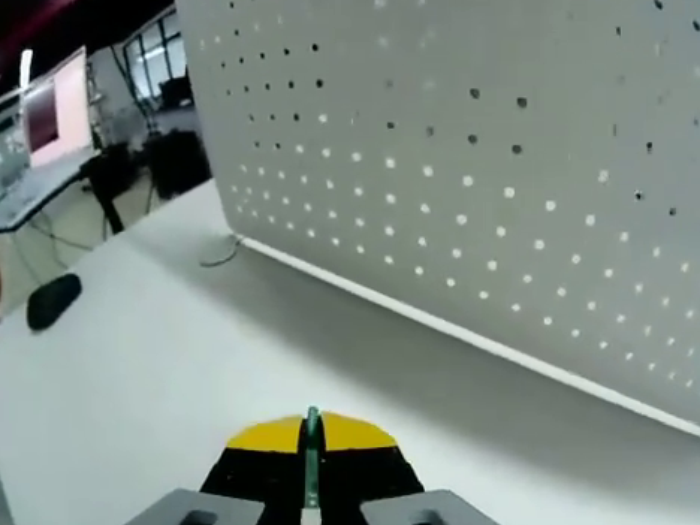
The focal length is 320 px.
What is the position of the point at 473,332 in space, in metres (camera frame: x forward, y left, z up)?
(0.236, -0.100, -0.055)

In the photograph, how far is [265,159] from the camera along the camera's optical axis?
26.0 cm

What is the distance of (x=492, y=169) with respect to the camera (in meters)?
0.160

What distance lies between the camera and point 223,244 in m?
0.361

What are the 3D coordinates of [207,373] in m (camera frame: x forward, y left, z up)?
(0.219, 0.110, -0.087)

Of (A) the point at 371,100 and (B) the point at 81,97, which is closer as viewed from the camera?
(A) the point at 371,100

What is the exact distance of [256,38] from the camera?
187mm

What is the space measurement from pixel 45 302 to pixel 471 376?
46.2 cm

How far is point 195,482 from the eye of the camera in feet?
0.487

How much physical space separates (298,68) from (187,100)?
255.7 cm

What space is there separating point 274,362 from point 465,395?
0.144 metres

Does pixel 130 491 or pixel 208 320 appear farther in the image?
pixel 208 320

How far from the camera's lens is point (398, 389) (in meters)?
0.208

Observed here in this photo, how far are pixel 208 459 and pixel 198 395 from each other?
0.180 feet

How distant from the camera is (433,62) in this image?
14.2cm

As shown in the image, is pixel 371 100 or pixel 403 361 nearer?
pixel 371 100

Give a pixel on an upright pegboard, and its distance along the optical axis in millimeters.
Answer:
[543, 136], 132 millimeters

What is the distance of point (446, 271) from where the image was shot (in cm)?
21.8
